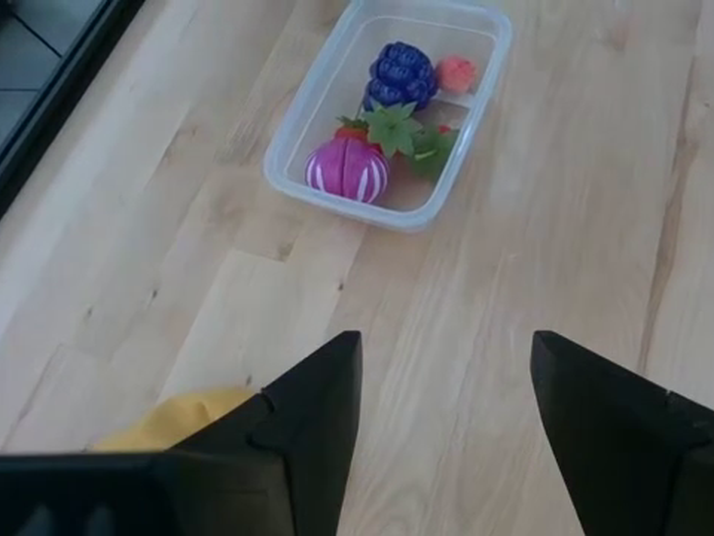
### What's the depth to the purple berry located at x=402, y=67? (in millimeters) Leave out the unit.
323

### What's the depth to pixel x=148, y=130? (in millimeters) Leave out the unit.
425

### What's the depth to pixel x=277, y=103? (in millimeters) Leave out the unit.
403

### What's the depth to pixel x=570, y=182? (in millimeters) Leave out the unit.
314

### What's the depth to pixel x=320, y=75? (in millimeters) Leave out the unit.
335

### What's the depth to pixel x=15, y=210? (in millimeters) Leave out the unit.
426

